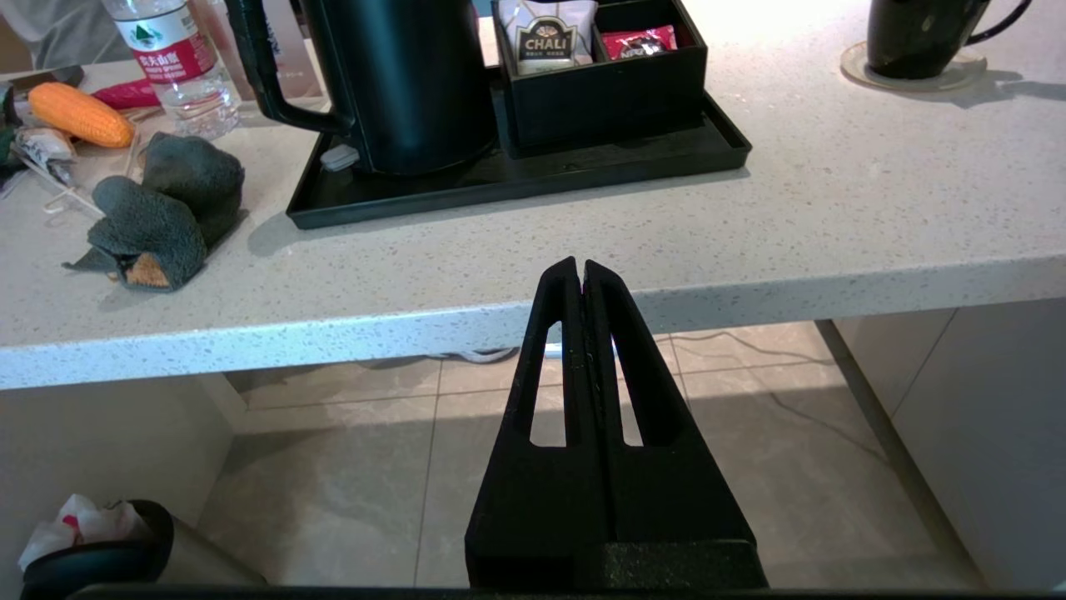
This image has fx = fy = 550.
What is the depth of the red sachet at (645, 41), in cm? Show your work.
Physical size ≈ 6.3 cm
Edges: (607, 47), (675, 38)
Size in the image = √((675 − 607)² + (47 − 38)²) = 69 px
Depth = focal length × physical size / size in the image = 550 × 6.3 / 69 = 50.2 cm
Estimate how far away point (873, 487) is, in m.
1.131
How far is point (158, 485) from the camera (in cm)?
114.5
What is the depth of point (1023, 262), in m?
0.332
